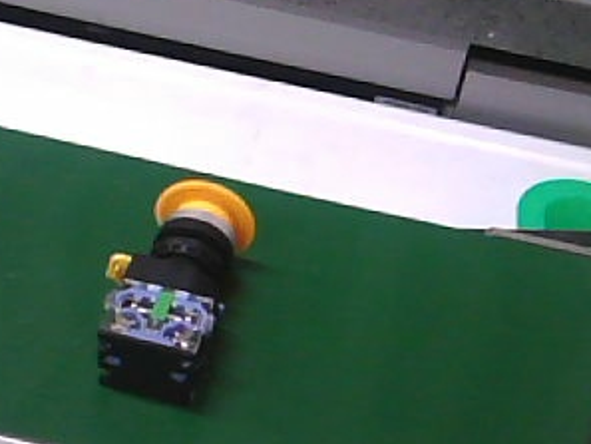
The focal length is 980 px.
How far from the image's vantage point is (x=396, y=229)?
0.41 meters

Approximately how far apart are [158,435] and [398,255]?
0.423ft

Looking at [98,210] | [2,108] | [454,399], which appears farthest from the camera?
[2,108]

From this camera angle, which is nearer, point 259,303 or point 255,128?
point 259,303

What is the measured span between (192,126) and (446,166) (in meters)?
0.15

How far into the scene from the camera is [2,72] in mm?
565

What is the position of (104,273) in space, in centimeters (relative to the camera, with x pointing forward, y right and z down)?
(36.7, -7.2, 1.9)

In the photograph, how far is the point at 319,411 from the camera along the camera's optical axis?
0.33 meters

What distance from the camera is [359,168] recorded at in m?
0.55

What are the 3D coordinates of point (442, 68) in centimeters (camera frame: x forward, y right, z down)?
(58.4, 8.8, -9.1)

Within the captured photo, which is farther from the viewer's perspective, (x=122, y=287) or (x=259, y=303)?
(x=259, y=303)

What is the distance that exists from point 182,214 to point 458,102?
0.940 feet

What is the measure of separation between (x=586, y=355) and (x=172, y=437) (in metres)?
0.16

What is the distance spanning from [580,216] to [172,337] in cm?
27.0

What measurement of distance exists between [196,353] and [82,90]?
0.29 m

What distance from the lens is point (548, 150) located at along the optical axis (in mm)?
587

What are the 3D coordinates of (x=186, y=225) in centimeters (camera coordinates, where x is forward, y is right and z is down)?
(35.3, -4.0, 0.1)

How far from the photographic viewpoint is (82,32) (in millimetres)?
608

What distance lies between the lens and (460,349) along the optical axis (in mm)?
362

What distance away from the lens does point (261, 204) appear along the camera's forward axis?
40.8 centimetres

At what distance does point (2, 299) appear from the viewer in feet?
1.15

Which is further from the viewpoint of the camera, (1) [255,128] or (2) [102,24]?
(2) [102,24]

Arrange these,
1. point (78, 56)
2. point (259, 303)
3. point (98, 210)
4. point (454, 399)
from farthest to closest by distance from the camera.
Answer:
point (78, 56) → point (98, 210) → point (259, 303) → point (454, 399)
